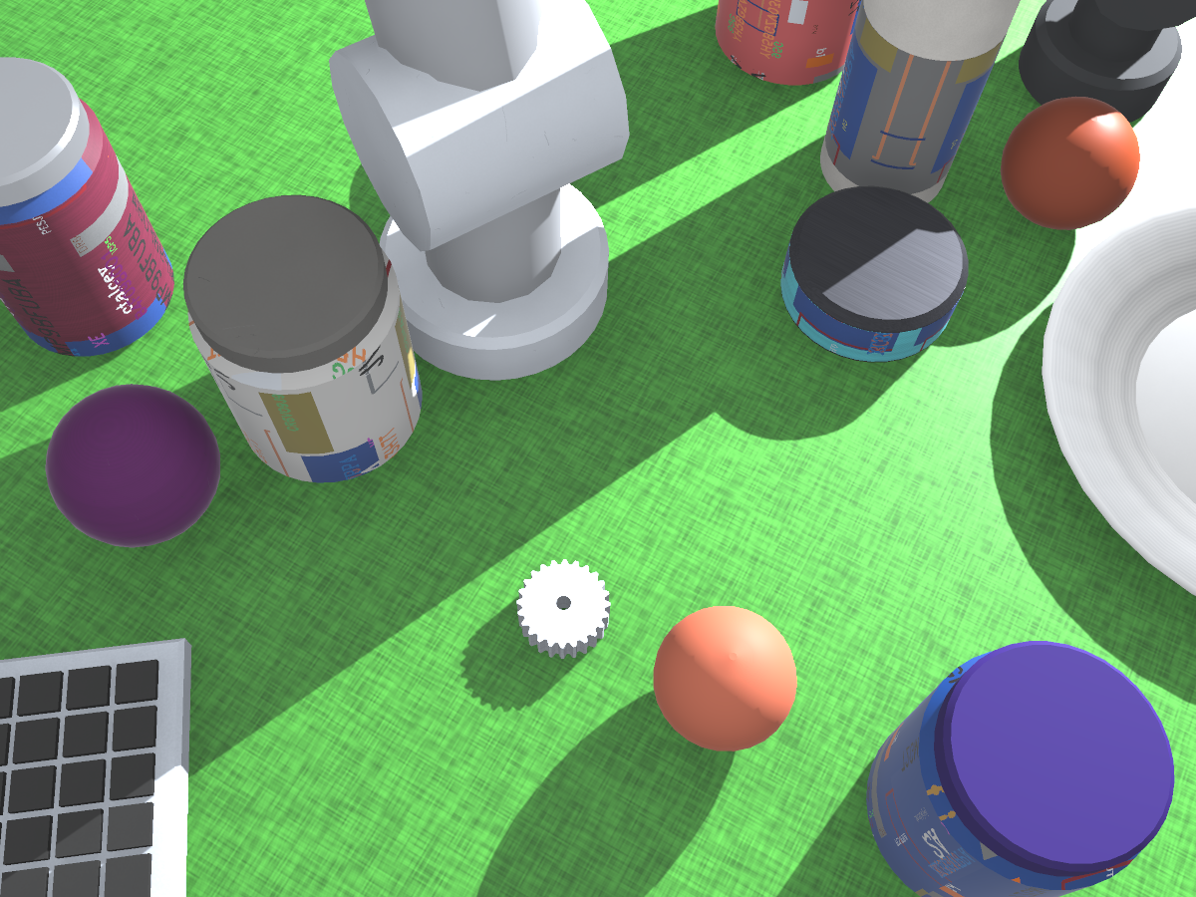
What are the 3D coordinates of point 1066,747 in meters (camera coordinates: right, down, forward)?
(0.151, 0.096, 0.382)

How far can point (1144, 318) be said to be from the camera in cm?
57.8

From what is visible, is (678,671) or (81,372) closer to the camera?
(678,671)

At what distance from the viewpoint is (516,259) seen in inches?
20.43

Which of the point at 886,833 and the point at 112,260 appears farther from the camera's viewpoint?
the point at 112,260

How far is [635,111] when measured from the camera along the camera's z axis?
0.643 m

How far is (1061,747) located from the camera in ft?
1.254

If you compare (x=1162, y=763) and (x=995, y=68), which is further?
(x=995, y=68)

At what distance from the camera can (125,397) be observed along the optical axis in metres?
0.483

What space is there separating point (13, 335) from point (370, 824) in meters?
0.297

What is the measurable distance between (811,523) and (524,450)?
13.5 cm

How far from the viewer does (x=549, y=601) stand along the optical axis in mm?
499

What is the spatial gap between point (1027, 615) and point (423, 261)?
1.030ft

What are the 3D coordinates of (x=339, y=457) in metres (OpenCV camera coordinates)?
(-0.112, 0.004, 0.513)

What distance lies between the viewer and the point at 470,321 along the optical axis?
538 millimetres

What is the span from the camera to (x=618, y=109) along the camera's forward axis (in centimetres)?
46.1

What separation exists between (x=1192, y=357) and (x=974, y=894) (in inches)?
11.71
